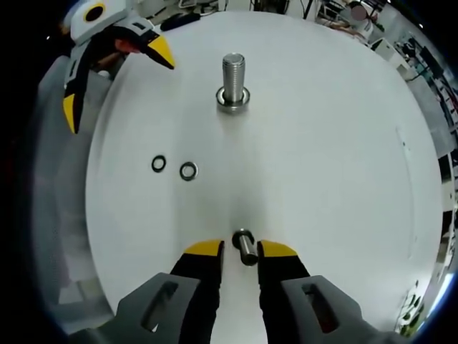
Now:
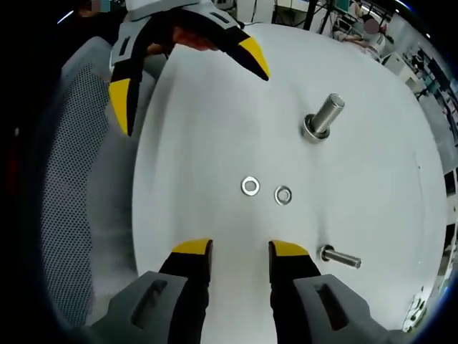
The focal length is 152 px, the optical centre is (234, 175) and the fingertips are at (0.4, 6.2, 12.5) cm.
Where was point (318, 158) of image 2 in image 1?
[241, 133]
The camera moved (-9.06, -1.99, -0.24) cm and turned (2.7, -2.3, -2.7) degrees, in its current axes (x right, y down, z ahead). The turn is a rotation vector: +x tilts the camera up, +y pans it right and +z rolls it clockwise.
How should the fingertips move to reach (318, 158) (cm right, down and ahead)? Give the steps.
In image 1: (241, 133)
Lens distortion: too large to triangulate
Depth by eye ~ 16.4 cm
Right of the camera ~ 10.3 cm
Down from the camera ~ -2.0 cm
Offset = (right, down, depth) - fingertips = (10.3, -2.0, 16.4) - (0.4, 6.2, 12.5) = (9.9, -8.2, 3.9) cm
Between the fingers? no
